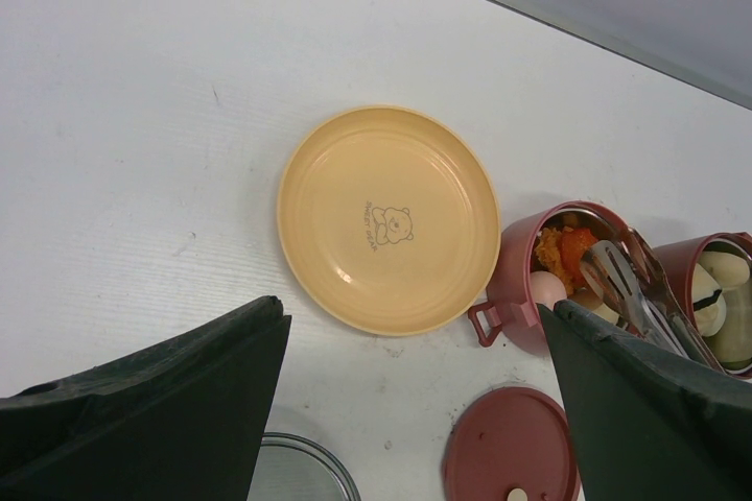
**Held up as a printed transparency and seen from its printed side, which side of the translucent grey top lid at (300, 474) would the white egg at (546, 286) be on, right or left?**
right

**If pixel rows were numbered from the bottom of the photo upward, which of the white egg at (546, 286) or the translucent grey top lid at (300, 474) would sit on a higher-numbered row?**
the white egg

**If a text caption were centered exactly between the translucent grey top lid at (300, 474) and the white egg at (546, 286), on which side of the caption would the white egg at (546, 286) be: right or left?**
right

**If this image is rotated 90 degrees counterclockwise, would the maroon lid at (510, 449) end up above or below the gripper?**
above

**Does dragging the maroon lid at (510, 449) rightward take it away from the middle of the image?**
yes

